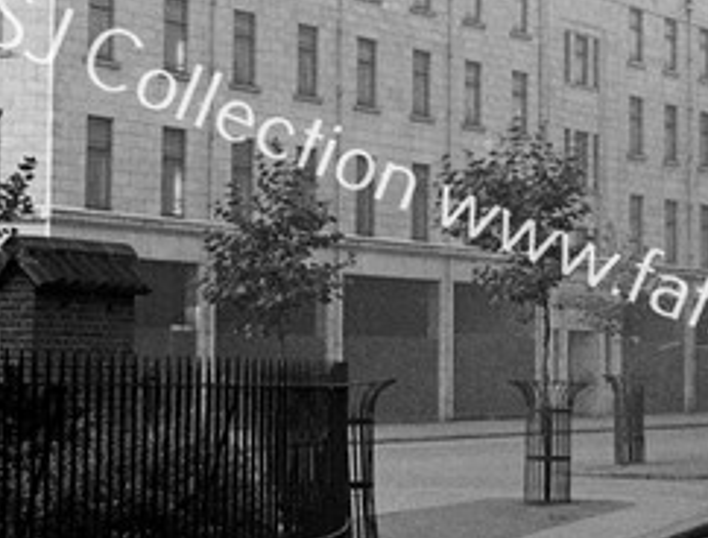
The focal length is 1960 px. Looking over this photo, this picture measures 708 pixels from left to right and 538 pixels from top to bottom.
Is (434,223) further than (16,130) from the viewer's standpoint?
Yes

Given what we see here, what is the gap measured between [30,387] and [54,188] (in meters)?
32.7

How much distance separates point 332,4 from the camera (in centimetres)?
4997

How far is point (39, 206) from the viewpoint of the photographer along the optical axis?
136ft

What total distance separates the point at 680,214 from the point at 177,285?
83.6ft

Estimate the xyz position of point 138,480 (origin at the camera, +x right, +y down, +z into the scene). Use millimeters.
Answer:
(-1128, 1113, 10328)

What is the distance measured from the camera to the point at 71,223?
42031 mm

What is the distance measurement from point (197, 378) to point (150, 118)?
33929 mm

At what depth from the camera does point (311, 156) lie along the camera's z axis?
49092 millimetres

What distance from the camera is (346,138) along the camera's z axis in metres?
50.4

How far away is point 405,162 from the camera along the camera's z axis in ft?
173

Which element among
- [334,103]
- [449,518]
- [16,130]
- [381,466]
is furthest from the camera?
[334,103]

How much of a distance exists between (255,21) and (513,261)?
520 inches

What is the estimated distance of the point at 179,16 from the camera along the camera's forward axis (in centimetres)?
4558

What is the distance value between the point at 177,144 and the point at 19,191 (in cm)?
1806

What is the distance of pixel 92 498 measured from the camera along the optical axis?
994 centimetres

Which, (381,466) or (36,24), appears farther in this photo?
(36,24)

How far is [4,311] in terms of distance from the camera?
14.3 meters

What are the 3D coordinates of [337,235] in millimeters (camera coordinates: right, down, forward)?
(-336, -707, 41047)

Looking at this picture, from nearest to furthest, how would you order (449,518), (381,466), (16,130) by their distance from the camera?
1. (449,518)
2. (381,466)
3. (16,130)

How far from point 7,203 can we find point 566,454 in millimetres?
8637

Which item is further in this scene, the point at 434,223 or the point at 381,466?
the point at 434,223

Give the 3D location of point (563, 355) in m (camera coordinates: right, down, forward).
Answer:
(6.39, 2.63, 59.64)
